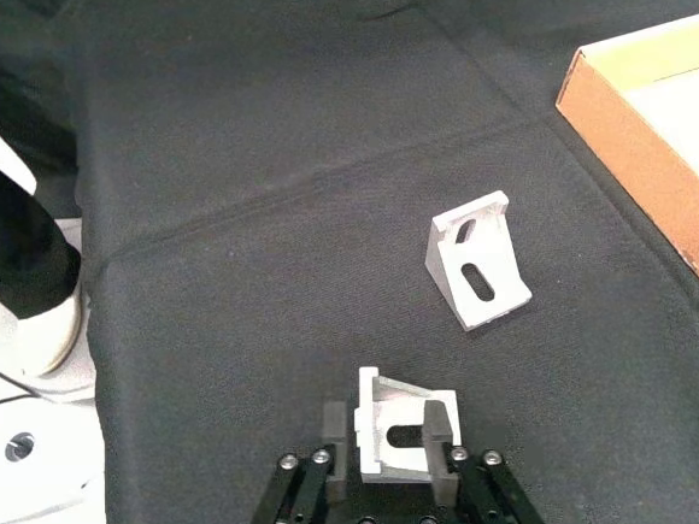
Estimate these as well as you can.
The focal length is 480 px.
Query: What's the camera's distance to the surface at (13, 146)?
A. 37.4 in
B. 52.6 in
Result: A
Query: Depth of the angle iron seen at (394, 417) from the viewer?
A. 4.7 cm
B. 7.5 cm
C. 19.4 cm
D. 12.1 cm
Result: C
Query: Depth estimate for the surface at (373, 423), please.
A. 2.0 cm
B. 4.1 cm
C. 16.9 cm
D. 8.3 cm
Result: C
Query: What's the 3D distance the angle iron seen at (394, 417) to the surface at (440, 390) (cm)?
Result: 2.3 cm
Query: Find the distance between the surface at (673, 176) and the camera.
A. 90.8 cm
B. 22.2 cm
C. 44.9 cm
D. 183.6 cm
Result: B
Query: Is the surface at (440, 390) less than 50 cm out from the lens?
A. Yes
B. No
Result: A
